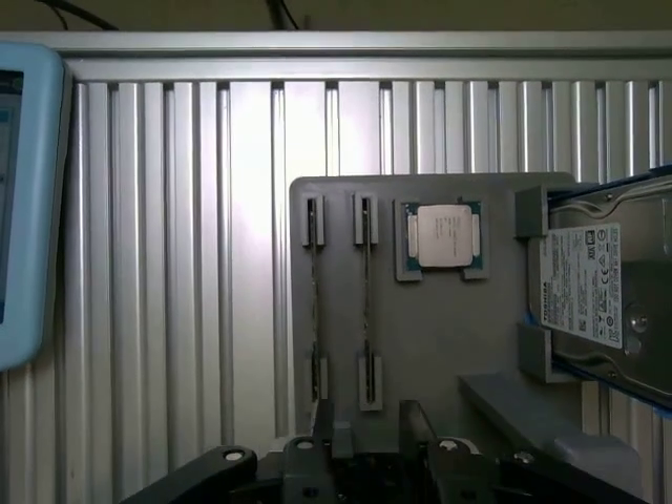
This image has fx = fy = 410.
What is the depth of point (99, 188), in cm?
29.7
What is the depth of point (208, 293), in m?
0.30
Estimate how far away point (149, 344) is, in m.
0.30
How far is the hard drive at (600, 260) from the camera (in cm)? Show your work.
Physical size ≈ 10.4 cm
Endpoints: (600, 186), (600, 379)
Size in pixels = 379 − 186 = 193 px
Depth = focal length × physical size / size in pixels = 410 × 10.4 / 193 = 22.1 cm
